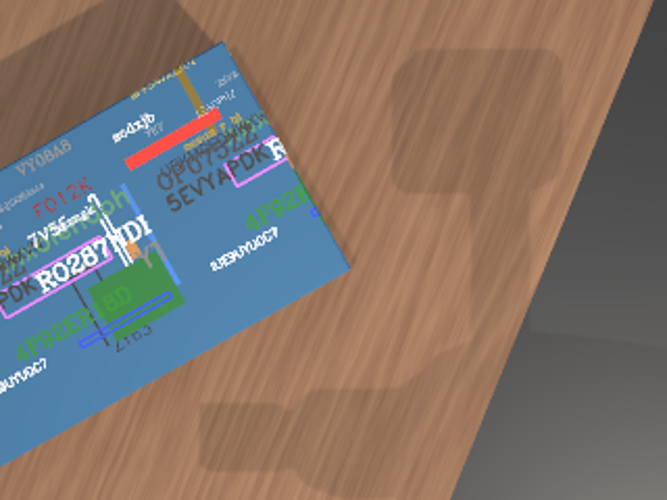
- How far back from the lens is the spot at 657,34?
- 41.3 cm.
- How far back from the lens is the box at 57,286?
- 36.4 cm.
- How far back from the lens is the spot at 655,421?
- 41.6 cm.
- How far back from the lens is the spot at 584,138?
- 41.1 cm.
